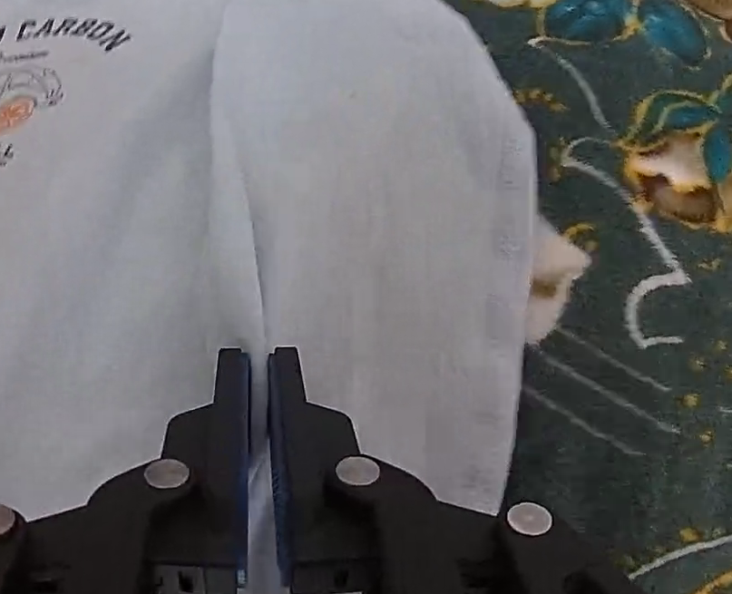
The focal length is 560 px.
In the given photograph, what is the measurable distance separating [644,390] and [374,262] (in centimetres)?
8.5

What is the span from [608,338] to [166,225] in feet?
0.450

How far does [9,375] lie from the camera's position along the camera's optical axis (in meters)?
0.144

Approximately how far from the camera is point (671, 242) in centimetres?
15.8

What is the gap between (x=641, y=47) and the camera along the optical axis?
0.202 meters

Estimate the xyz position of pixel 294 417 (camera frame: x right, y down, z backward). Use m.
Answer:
(-0.012, 0.022, -0.098)

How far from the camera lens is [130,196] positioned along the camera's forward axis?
172 mm

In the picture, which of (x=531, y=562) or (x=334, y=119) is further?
(x=334, y=119)

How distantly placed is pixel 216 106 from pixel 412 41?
7.6 cm

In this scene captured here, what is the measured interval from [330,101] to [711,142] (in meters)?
0.146

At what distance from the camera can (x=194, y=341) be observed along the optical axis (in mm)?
147

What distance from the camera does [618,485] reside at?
127 millimetres

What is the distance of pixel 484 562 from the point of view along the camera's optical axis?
71mm

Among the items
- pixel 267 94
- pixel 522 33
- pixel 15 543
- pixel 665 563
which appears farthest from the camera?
pixel 522 33

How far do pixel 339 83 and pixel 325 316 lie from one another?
86mm

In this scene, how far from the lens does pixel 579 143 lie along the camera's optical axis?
0.585 feet

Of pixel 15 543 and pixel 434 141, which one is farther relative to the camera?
pixel 434 141

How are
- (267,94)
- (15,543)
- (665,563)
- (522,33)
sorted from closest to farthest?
(15,543), (665,563), (267,94), (522,33)

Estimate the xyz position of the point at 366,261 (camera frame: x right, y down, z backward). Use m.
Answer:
(0.000, -0.010, -0.155)

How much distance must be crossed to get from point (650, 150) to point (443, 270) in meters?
0.094

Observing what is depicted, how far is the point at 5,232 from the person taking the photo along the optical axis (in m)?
0.169

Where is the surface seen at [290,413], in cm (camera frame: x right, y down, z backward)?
(-1.3, 2.1, -9.9)

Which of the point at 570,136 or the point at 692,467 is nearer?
the point at 692,467
